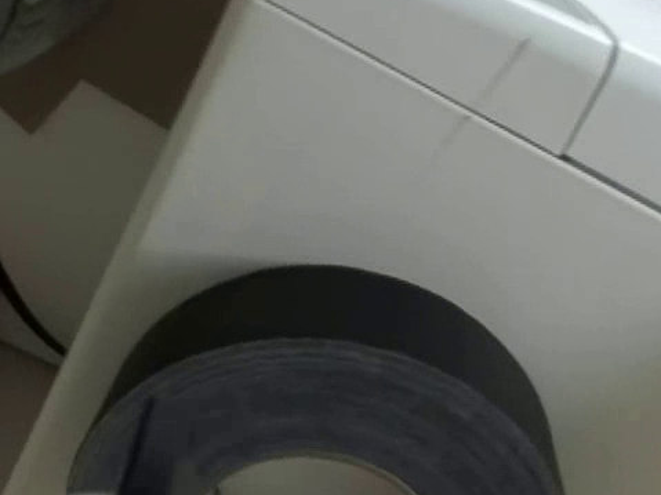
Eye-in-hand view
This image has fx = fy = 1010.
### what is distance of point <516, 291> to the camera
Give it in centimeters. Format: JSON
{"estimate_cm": 31.5}

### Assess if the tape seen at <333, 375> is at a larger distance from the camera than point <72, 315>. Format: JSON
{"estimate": false}

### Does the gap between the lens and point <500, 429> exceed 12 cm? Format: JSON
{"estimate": true}

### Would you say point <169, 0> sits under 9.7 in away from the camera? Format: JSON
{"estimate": false}

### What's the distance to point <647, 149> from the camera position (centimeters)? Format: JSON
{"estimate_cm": 29.5}

